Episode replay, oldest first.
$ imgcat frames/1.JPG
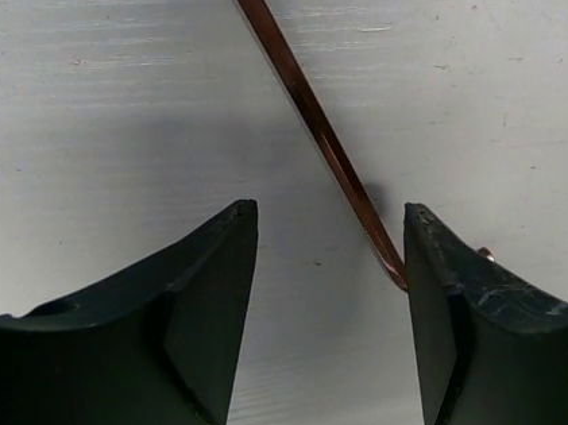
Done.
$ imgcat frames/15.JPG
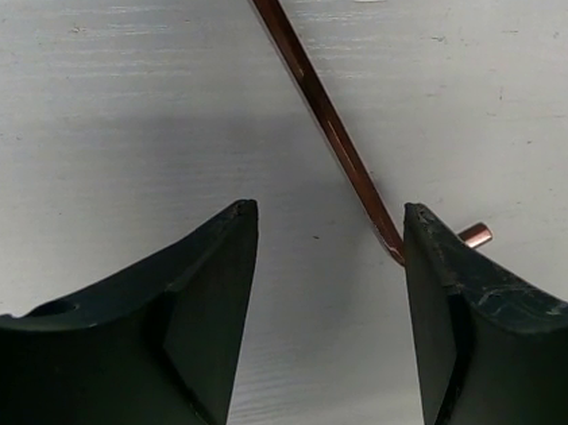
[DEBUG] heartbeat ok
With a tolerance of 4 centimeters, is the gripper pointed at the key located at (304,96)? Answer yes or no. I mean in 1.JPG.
yes
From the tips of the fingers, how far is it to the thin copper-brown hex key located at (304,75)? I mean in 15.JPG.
Distance from the claw tips to the thin copper-brown hex key located at (304,75) is estimated at 4.0 centimeters.
